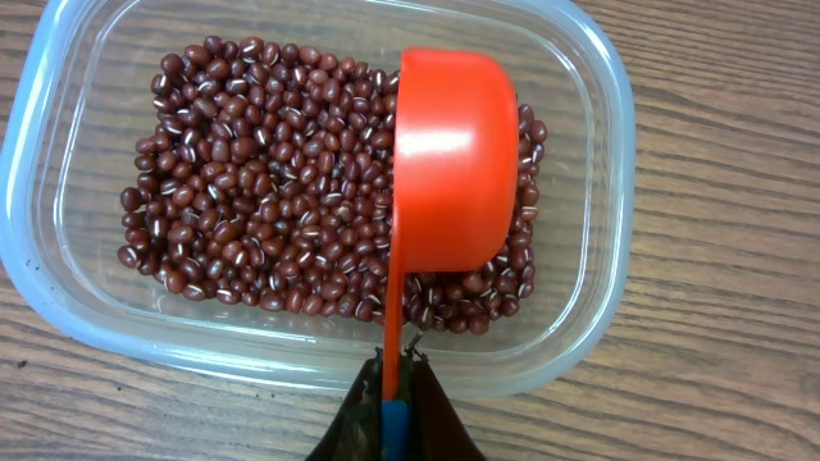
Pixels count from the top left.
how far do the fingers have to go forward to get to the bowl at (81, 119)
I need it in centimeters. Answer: 10.4 centimeters
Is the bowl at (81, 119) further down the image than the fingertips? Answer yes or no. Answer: no
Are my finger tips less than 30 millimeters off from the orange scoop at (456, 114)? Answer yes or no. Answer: no
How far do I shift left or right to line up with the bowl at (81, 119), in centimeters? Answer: 13.8 centimeters to the left
